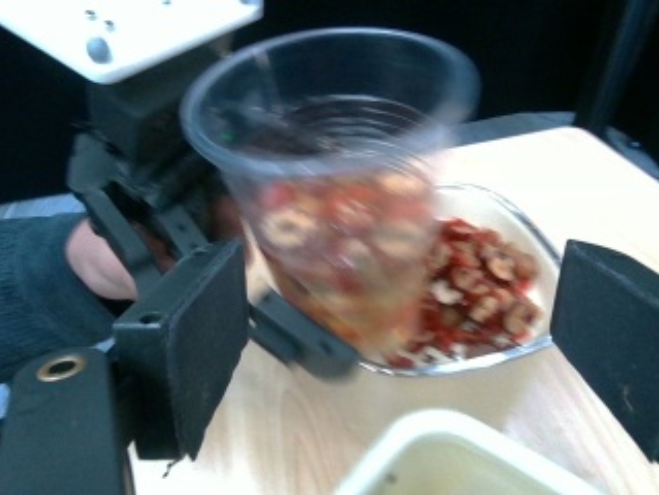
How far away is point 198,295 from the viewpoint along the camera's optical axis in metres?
0.07

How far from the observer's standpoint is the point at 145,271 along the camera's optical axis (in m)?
0.16

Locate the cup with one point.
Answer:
(342, 194)

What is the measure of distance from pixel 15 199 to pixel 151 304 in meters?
1.73

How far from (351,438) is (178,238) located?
0.21m

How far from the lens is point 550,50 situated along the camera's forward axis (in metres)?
1.52

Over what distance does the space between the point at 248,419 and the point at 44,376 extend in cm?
29.0

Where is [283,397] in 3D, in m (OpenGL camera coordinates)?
(-0.035, -0.113, -0.342)

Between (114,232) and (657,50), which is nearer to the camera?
(114,232)

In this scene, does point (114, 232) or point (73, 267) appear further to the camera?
point (73, 267)

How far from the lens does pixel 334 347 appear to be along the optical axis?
5.83 inches

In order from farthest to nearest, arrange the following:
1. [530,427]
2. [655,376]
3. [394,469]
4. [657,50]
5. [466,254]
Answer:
[657,50]
[530,427]
[466,254]
[394,469]
[655,376]

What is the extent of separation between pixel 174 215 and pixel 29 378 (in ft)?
0.37

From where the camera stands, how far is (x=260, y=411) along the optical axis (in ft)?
1.10

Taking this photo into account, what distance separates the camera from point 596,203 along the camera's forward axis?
48.8 centimetres

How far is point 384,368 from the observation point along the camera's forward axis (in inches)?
7.99

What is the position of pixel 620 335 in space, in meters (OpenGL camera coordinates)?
(0.052, -0.016, -0.077)

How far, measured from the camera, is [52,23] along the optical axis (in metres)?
0.14
